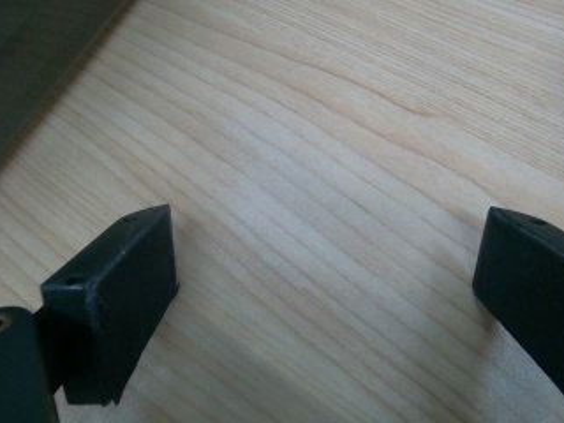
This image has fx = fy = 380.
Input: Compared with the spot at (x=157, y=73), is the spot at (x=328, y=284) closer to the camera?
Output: yes
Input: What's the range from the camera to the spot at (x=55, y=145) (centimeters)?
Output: 12.5 cm
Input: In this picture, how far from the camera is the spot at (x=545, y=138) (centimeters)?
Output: 12.2 cm
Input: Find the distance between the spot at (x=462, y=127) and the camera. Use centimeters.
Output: 12.5 cm
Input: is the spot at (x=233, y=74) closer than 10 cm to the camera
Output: no
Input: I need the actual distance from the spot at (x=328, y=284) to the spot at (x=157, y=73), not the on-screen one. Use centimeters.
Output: 9.8 cm
